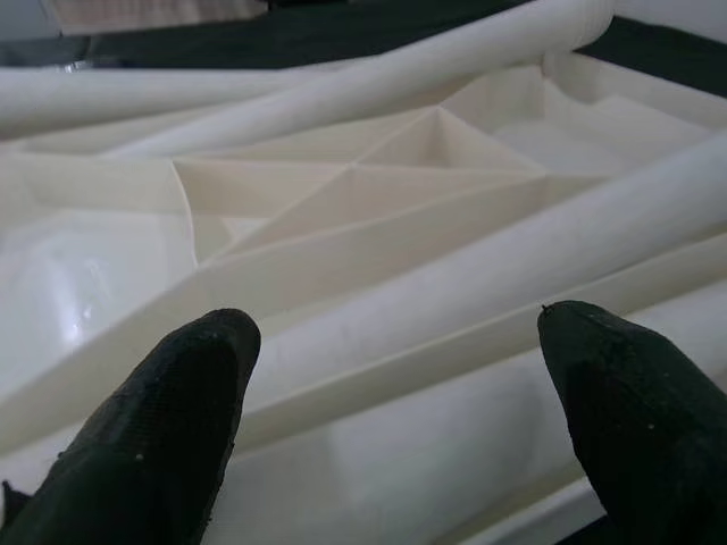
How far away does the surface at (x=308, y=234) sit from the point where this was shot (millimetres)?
224 millimetres
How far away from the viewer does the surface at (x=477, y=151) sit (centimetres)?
27.7 centimetres
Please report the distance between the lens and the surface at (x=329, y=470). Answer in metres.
0.106 metres
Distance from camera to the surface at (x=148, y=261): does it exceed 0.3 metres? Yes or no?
No
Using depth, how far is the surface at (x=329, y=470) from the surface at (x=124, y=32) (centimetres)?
84.9 centimetres
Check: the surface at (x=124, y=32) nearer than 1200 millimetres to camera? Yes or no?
Yes
